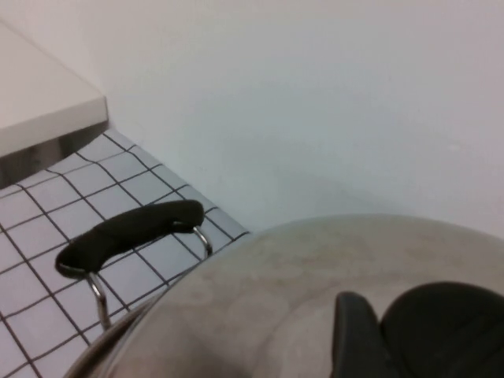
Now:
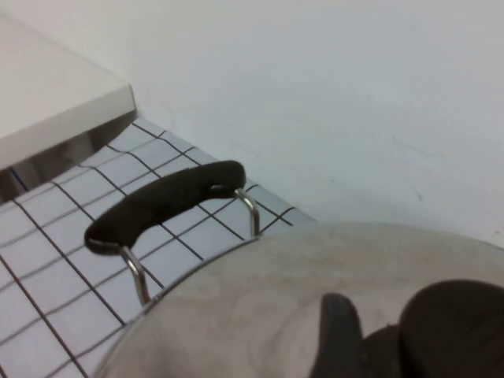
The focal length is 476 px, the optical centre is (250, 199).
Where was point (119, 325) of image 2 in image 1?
[75, 332]
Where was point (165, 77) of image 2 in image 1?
[139, 96]
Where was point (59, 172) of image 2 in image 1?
[26, 175]
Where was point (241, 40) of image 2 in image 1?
[213, 76]
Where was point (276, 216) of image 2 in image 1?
[231, 239]
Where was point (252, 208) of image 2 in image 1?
[206, 243]
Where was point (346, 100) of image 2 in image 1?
[301, 144]
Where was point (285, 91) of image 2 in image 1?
[249, 127]
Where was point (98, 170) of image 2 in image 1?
[66, 178]
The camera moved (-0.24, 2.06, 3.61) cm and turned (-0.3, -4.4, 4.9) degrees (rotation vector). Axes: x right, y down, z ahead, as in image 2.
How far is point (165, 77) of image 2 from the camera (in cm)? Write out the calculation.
In image 1: (139, 96)
Lens distortion: small
Corrected for the turn = (139, 96) rotated by (0.3, 4.4, -4.9) degrees = (168, 103)
Shift in y = 103 - 77 = 26 px
Pixels from centre = 103 - 199 = -96 px
Depth = (focal length * move down - pixels from centre * move ahead) / shift = (476 * 2.06 - (-96) * 3.61) / 26 = (980.56 - (-346.56)) / 26 = 1327.12 / 26 = 51.0 cm
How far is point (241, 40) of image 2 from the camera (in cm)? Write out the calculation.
In image 1: (213, 76)
Lens distortion: small
Corrected for the turn = (213, 76) rotated by (0.3, 4.4, -4.9) degrees = (239, 76)
Shift in y = 76 - 40 = 36 px
Pixels from centre = 76 - 199 = -123 px
Depth = (focal length * move down - pixels from centre * move ahead) / shift = (476 * 2.06 - (-123) * 3.61) / 36 = (980.56 - (-444.03)) / 36 = 1424.59 / 36 = 39.6 cm
